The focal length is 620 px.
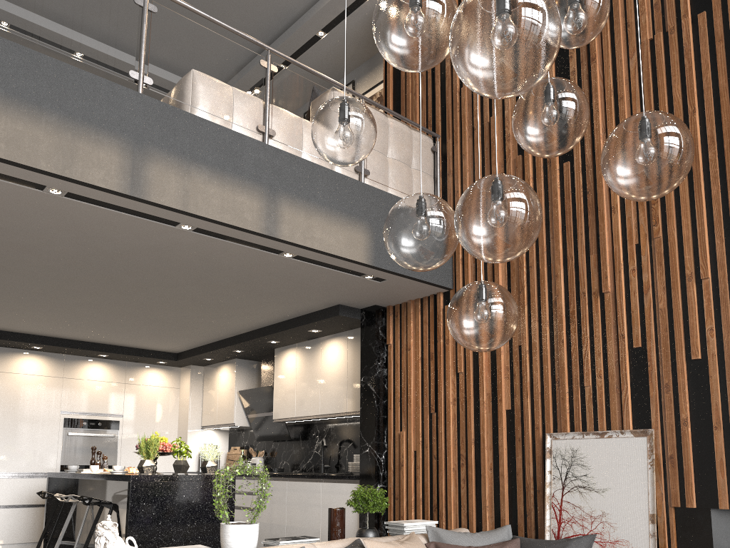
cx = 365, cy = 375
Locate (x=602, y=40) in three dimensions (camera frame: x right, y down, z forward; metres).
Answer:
(1.61, -2.27, 4.22)

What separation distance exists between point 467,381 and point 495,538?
1327 millimetres

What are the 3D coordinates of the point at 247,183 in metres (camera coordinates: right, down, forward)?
(-0.72, -1.18, 3.83)

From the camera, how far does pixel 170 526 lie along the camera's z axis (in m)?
4.91

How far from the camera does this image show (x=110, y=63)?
11.2 feet

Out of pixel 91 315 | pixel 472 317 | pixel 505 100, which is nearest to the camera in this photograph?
pixel 472 317

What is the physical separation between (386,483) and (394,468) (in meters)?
0.16

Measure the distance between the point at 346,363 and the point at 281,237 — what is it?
2275 mm

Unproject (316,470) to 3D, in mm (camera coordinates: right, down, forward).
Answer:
(-545, 1058, 6961)

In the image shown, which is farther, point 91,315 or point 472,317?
point 91,315

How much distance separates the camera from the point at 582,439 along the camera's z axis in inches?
158

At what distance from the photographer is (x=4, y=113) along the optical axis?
9.72 ft

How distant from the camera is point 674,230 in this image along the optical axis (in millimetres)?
3726

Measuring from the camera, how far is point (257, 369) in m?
7.91

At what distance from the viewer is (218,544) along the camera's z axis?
16.9 feet

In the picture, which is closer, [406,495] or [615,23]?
[615,23]

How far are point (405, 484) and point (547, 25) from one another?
168 inches

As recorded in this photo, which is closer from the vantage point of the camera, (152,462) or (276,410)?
(152,462)

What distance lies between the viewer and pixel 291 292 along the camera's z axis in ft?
16.9

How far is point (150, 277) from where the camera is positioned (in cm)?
477

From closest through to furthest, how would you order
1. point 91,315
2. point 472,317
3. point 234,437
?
point 472,317 → point 91,315 → point 234,437

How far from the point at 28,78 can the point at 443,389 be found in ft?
11.1

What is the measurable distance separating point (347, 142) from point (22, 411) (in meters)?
6.75
